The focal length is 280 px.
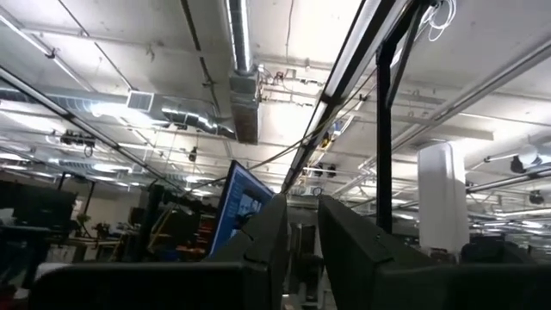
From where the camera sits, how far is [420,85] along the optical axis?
9.985 feet

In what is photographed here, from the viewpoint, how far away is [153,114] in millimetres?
3549

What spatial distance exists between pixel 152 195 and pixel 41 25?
9.529 feet

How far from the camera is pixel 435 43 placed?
250.1 cm

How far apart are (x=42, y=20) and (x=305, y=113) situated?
3.035 metres

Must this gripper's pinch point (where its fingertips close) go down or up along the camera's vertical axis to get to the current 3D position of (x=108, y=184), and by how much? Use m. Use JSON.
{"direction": "down", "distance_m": 0.507}

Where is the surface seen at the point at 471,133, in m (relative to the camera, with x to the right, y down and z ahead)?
(2.605, -0.336, 3.720)

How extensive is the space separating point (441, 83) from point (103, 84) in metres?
4.185

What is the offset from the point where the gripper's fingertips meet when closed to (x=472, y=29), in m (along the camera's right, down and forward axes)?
(1.621, -1.096, 2.204)

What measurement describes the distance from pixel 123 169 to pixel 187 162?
1.245 m

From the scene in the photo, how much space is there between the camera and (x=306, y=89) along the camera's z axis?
10.910 ft

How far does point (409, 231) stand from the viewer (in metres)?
5.333

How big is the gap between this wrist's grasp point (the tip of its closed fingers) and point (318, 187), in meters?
5.900

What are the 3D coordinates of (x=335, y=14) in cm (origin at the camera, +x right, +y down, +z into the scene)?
(48.7, -122.0, 235.2)

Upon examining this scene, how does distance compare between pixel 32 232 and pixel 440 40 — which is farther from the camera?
pixel 32 232

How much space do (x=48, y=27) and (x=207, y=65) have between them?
64.37 inches

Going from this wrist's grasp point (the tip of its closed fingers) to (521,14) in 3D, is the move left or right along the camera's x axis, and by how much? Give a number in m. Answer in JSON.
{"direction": "right", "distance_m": 1.865}

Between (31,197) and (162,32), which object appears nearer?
(162,32)

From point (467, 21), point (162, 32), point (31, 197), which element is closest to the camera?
point (467, 21)

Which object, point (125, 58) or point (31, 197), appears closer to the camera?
point (125, 58)

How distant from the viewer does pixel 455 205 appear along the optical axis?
3586mm

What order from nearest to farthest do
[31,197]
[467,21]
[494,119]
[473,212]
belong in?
[467,21], [494,119], [31,197], [473,212]

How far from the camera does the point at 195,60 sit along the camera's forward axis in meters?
3.116

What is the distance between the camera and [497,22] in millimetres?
2222

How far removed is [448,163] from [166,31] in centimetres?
386.2

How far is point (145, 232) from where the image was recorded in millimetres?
1249

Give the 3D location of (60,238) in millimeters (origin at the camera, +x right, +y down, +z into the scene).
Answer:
(-3282, 1210, 4162)
